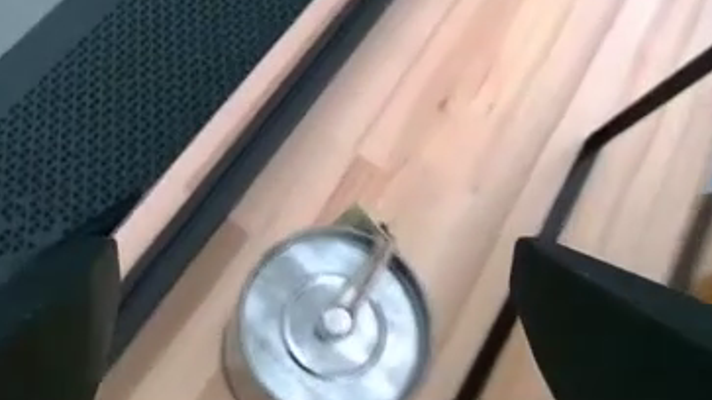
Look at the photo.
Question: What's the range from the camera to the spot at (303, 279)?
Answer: 25.4 cm

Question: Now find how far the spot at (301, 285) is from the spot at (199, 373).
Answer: 9.4 cm

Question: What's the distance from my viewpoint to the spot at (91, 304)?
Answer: 8.9 cm

